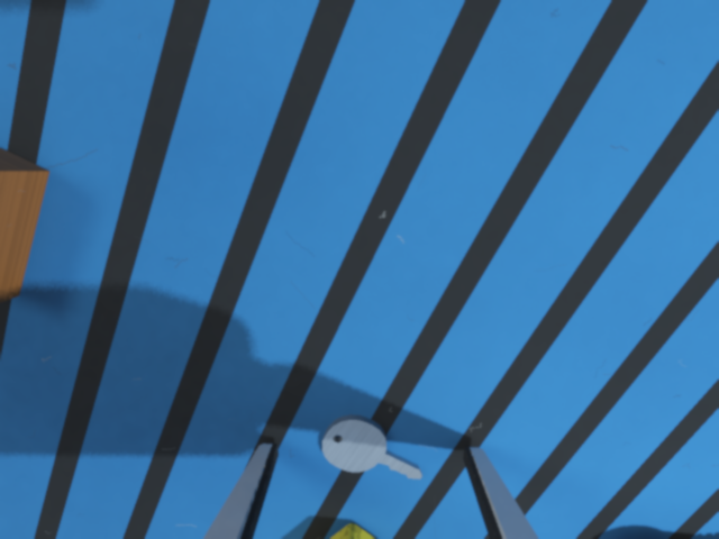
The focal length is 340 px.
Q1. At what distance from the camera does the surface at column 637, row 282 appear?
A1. 0.124 meters

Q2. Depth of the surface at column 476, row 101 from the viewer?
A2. 0.107 meters

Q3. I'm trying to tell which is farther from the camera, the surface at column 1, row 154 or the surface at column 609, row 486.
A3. the surface at column 609, row 486

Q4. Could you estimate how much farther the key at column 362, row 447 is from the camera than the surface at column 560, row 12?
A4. 0.042 meters

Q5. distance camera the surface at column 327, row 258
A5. 0.122 meters

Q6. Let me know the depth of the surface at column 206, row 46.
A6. 0.104 meters

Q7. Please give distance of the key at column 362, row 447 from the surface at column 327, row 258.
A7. 0.082 meters

